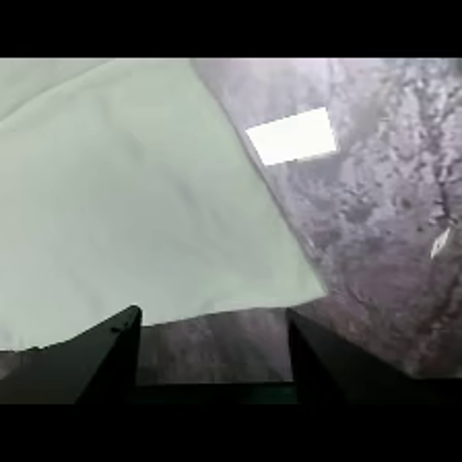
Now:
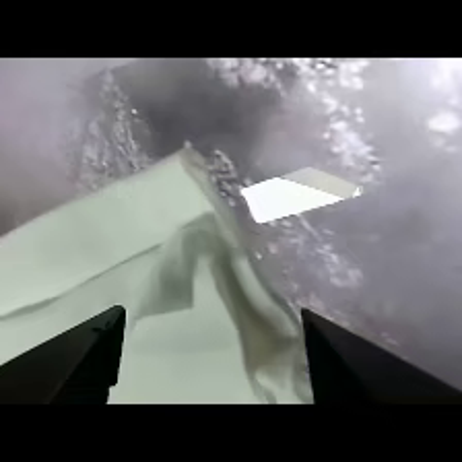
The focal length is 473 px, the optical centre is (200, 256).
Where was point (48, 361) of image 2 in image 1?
on the gripper
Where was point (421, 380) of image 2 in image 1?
on the gripper
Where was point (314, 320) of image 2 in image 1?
on the gripper
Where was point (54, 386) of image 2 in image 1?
on the gripper
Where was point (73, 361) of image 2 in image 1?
on the gripper
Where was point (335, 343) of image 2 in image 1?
on the gripper
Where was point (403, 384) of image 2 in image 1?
on the gripper
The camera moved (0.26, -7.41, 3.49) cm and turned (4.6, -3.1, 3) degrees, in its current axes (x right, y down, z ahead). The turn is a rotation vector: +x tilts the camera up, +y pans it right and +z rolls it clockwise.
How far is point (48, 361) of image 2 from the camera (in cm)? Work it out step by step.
Match in image 1: it moves with the camera, so can't triangulate
Depth ≈ 15.7 cm
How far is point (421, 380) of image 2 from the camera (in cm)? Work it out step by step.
Match in image 1: it moves with the camera, so can't triangulate
Depth ≈ 12.2 cm
